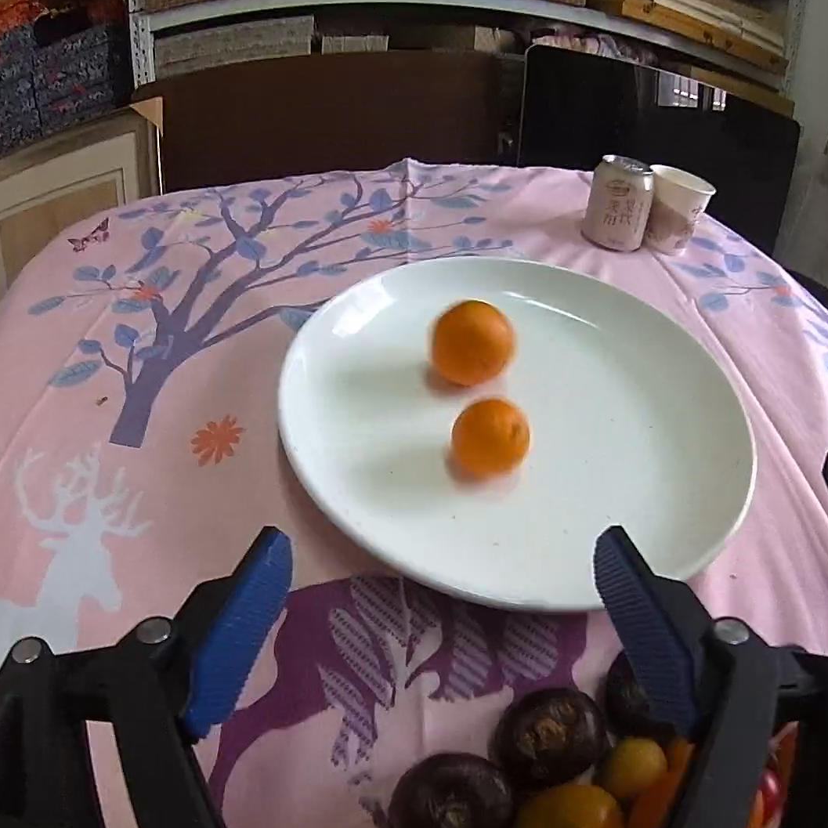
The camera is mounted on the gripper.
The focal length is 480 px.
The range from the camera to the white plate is 25.8 centimetres.
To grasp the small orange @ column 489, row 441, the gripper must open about 3.6 centimetres.
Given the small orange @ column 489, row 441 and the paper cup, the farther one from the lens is the paper cup.
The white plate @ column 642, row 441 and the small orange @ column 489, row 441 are 10.3 centimetres apart.
